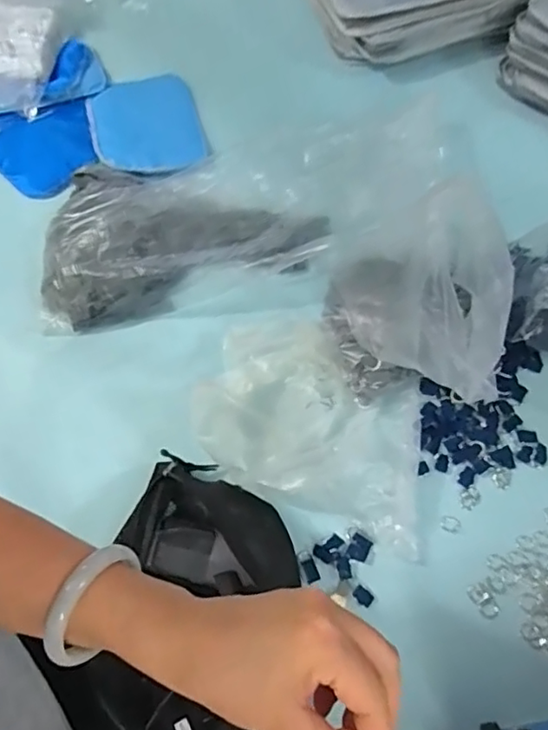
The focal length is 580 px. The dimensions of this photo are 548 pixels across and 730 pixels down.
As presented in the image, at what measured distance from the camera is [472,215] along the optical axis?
1.829ft

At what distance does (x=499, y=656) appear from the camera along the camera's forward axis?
1.732 ft

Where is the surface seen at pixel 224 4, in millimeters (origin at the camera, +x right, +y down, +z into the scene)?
(-81, -587, 967)

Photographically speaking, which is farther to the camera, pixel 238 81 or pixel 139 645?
pixel 238 81

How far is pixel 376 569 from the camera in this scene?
0.566m

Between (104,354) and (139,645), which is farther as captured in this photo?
(104,354)

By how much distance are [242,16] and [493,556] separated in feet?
2.964

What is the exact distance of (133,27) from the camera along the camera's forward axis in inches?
37.42

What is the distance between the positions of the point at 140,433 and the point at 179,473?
0.314ft

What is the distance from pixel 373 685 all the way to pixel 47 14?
38.42 inches

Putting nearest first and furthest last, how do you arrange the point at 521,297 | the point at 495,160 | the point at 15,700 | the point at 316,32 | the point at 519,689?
the point at 15,700 → the point at 519,689 → the point at 521,297 → the point at 495,160 → the point at 316,32

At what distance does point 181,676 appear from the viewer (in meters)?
0.277

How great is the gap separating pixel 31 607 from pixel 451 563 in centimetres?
41.4

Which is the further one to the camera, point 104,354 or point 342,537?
point 104,354

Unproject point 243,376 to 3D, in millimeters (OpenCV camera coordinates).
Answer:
(-34, 13, 635)

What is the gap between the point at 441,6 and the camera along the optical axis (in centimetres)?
82.5

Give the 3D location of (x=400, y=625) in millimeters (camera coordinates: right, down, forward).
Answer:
(121, 251, 544)

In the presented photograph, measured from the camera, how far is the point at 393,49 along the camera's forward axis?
0.848 metres

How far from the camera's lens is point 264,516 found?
55.8 centimetres

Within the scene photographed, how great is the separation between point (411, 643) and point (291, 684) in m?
0.314

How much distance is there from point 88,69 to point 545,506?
2.731ft

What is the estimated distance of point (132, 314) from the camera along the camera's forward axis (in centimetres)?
68.1

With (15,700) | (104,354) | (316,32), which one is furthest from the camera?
(316,32)
